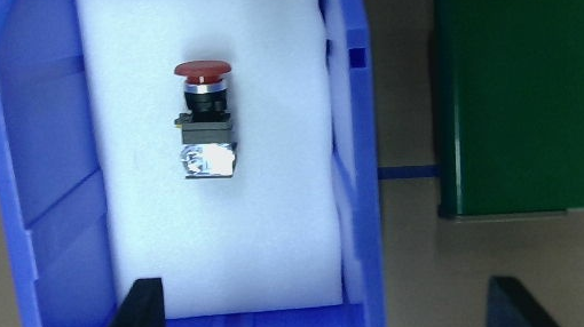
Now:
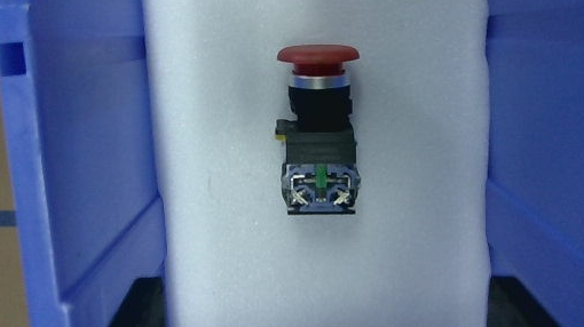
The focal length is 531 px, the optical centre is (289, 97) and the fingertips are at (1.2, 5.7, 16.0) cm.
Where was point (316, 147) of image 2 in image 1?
[202, 132]
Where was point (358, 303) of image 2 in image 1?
[246, 241]
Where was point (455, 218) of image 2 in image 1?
[312, 180]
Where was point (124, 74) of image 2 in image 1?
[68, 84]
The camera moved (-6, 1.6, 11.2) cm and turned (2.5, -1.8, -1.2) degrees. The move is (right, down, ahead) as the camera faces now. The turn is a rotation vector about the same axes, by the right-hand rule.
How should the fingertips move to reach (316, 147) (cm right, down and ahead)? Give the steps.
Match in image 1: (202, 132)
Lens distortion: small
With the camera's turn undone = (202, 132) rotated by (-2.5, 1.8, 1.2) degrees = (218, 153)
Disparity in x = 218 - 316 = -98 px
Pixels from centre = 218 - 289 = -71 px
Depth = (focal length × move right - pixels from centre × move ahead) / disparity = (531 × (-6) - (-71) × 11.2) / (-98) = (-3186 - (-795.2)) / (-98) = -2390.8 / (-98) = 24.4 cm
Right of the camera = (x - centre x) × depth / focal length = (316 - 289) × 24.4 / 531 = 1.2 cm
Down from the camera = (y - centre y) × depth / focal length = (147 - 97) × 24.4 / 531 = 2.3 cm
Offset = (right, down, depth) - fingertips = (1.2, 2.3, 24.4) - (1.2, 5.7, 16.0) = (0.0, -3.4, 8.4) cm
Between the fingers? no
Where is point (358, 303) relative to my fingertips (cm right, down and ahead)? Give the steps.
Match in image 1: (246, 241)
Lens distortion: small
With the camera's turn undone = (246, 241) rotated by (-2.5, 1.8, 1.2) degrees = (259, 265)
Disparity in x = 259 - 358 = -99 px
Pixels from centre = 259 - 289 = -30 px
Depth = (focal length × move right - pixels from centre × move ahead) / disparity = (531 × (-6) - (-30) × 11.2) / (-99) = (-3186 - (-336)) / (-99) = -2850 / (-99) = 28.8 cm
Right of the camera = (x - centre x) × depth / focal length = (358 - 289) × 28.8 / 531 = 3.7 cm
Down from the camera = (y - centre y) × depth / focal length = (303 - 97) × 28.8 / 531 = 11.2 cm
Offset = (right, down, depth) - fingertips = (3.7, 11.2, 28.8) - (1.2, 5.7, 16.0) = (2.5, 5.5, 12.8) cm
Between the fingers? no
